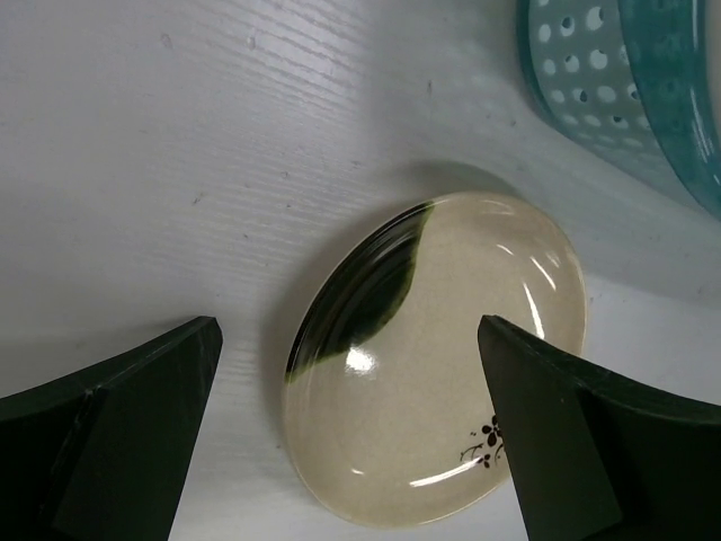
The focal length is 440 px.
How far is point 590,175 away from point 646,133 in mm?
77

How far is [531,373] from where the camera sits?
0.105 meters

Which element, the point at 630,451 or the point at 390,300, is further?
the point at 390,300

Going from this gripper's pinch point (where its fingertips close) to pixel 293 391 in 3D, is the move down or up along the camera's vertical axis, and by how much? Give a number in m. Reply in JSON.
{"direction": "down", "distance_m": 0.026}

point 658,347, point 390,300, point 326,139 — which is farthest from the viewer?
point 658,347

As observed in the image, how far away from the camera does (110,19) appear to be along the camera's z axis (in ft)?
0.385

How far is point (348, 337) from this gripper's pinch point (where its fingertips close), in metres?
0.022

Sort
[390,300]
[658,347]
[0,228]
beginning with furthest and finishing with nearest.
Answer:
[658,347], [390,300], [0,228]

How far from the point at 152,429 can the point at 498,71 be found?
0.562 ft

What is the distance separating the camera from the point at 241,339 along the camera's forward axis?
158 millimetres

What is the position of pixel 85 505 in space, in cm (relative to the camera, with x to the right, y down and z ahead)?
(-5.2, 4.2, 8.1)

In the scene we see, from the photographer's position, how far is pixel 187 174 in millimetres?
136

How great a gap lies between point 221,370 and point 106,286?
4.8cm

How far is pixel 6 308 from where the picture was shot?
126mm

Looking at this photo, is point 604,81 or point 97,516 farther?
point 604,81

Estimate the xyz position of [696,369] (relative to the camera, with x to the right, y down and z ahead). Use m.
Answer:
(0.234, 0.065, 0.306)

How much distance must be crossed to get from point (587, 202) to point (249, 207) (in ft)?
0.534

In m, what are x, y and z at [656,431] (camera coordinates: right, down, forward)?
(0.040, 0.021, 0.060)

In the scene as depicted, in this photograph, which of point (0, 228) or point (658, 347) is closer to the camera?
point (0, 228)

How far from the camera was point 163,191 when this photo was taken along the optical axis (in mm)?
134

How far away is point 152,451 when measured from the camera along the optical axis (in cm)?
10.5

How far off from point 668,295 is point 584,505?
23.8cm

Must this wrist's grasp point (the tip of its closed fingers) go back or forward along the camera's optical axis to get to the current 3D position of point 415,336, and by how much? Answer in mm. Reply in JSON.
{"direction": "forward", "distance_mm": 39}

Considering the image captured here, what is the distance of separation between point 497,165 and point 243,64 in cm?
10.8

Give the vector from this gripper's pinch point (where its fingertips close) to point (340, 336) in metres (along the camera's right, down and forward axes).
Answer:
(-0.003, 0.006, 0.018)

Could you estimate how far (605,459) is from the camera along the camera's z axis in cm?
7.3

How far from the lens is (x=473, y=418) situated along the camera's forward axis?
21.9 centimetres
